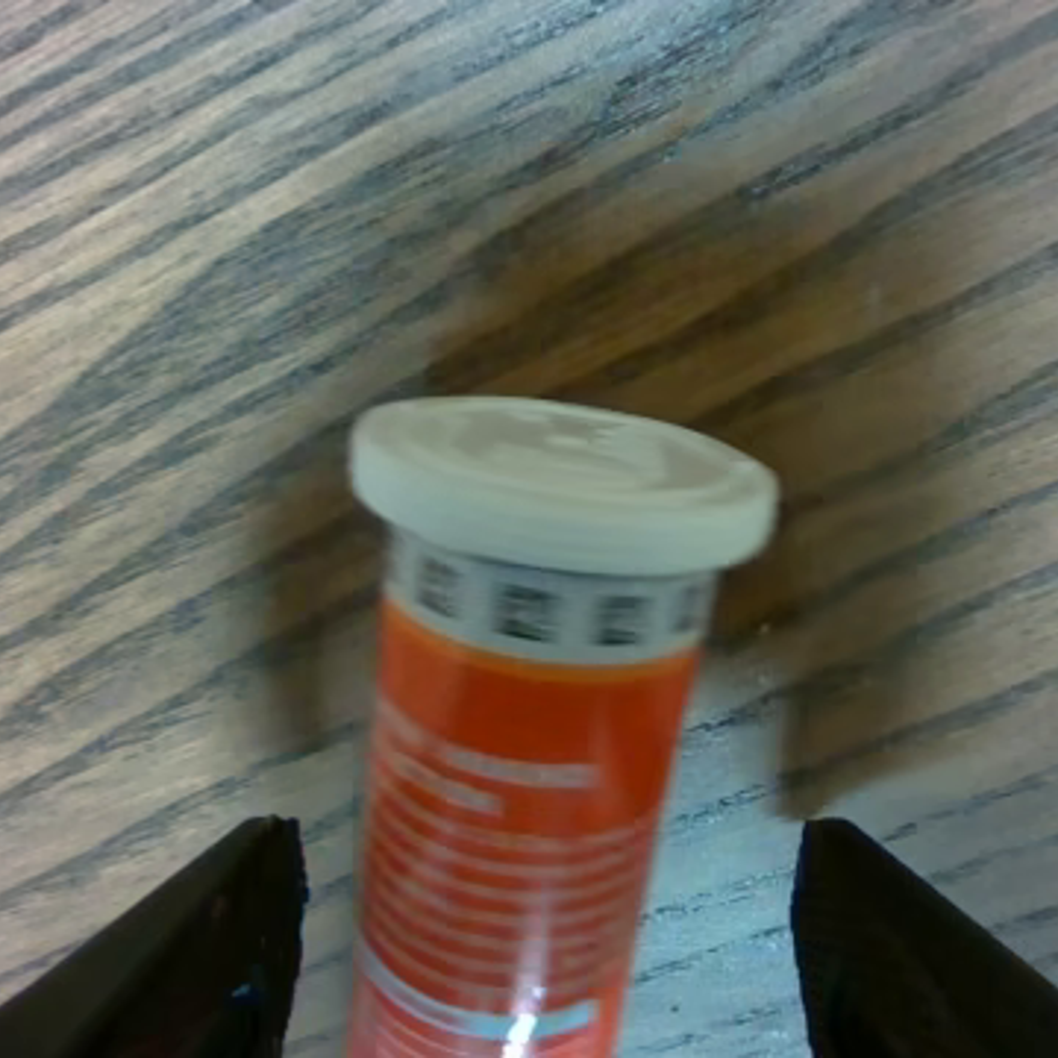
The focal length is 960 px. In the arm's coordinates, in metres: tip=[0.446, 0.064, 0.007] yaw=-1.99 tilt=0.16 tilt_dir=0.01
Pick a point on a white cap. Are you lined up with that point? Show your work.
White cap: pixel (536, 483)
Going straight down, the gripper lands at: (529, 875)
Gap right in the image ≈ 0.001 m
Gap up in the image ≈ 0.042 m
Image right, in the arm's axes = (cos(yaw), sin(yaw)) = (cos(-1.99), sin(-1.99)) = (-0.407, -0.913)
Image up, in the arm's axes = (-sin(yaw), cos(yaw)) = (0.913, -0.407)
Move = gap right × image right + gap up × image up = 0.001 × (-0.407, -0.913) + 0.042 × (0.913, -0.407) = (0.038, -0.018) m
Target = tip + move = (0.446, 0.064) + (0.038, -0.018) = (0.484, 0.046) m
Distance to move = √(0.038² + (-0.018)²) = 0.042 m
Lined up (within 0.02 m)? 0.042 ≥ 0.02, so no
